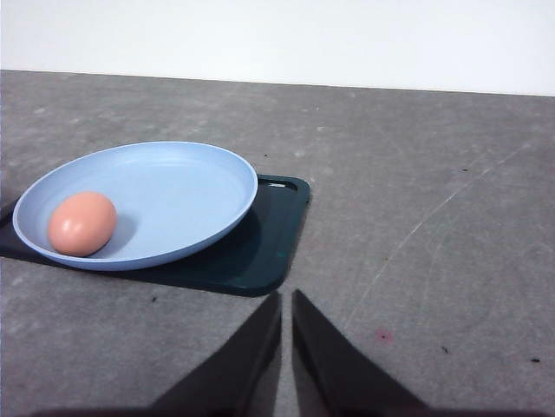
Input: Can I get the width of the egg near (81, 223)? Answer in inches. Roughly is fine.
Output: Approximately 2 in.
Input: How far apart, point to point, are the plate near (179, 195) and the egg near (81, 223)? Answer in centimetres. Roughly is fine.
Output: roughly 11 cm
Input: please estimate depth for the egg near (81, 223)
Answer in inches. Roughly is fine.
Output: 11 in, roughly.
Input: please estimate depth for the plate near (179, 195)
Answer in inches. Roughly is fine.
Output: The plate near (179, 195) sits about 15 in away.
